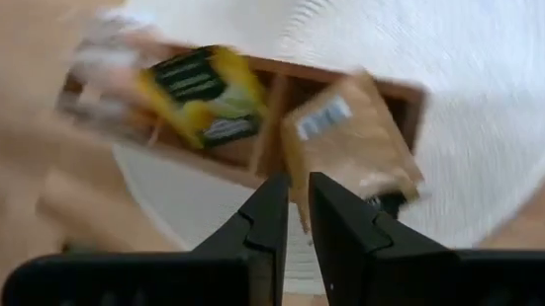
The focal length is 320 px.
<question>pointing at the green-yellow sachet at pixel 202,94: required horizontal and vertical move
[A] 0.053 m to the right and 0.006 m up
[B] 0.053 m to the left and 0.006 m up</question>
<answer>[B] 0.053 m to the left and 0.006 m up</answer>
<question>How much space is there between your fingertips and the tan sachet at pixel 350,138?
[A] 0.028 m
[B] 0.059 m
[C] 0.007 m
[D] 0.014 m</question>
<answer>[B] 0.059 m</answer>
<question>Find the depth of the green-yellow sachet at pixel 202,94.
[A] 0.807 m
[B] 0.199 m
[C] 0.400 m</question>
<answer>[B] 0.199 m</answer>
